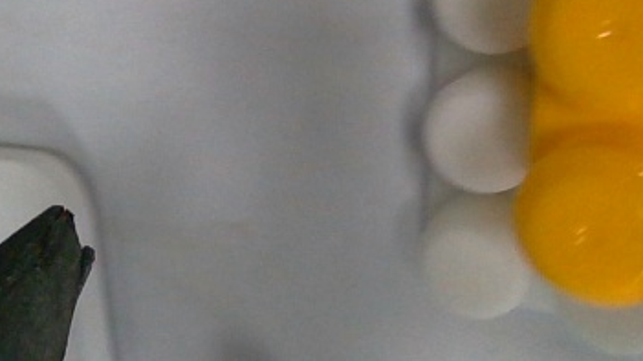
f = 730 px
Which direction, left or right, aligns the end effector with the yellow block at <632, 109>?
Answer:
Should be right.
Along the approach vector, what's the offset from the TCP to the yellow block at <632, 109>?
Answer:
2.1 cm forward.
